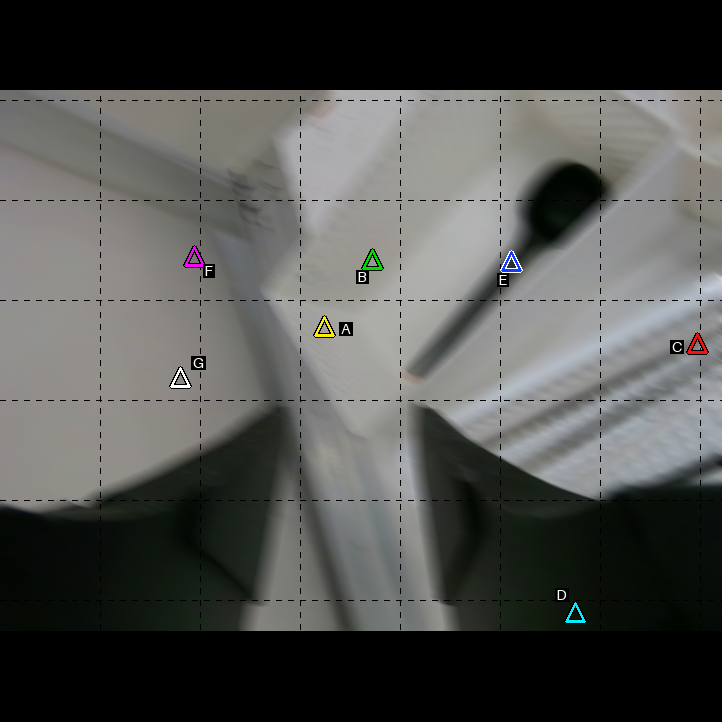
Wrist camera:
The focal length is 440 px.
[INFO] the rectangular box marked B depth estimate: 32 centimetres
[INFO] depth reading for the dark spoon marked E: 29 centimetres
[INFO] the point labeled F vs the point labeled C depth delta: 28 centimetres
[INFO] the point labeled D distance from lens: 4 centimetres
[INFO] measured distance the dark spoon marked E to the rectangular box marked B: 10 centimetres
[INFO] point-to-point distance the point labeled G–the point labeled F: 17 centimetres
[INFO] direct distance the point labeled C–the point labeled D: 26 centimetres
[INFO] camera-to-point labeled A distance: 31 centimetres
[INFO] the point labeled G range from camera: 42 centimetres
